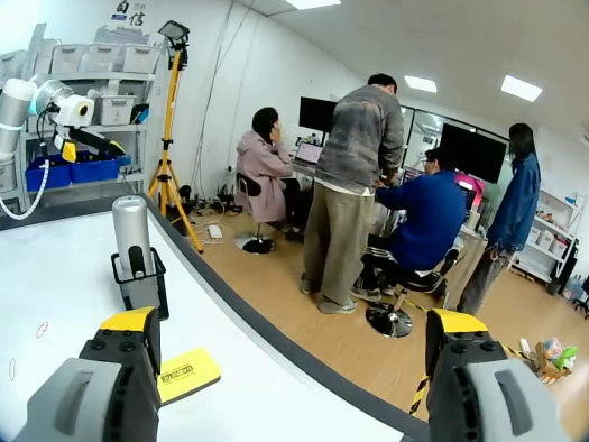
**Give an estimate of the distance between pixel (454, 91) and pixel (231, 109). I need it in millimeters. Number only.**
3975

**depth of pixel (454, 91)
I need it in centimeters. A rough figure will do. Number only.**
318

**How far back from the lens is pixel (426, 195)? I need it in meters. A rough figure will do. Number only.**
1.13

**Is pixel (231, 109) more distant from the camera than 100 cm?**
yes

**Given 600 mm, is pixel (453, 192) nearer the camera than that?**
no

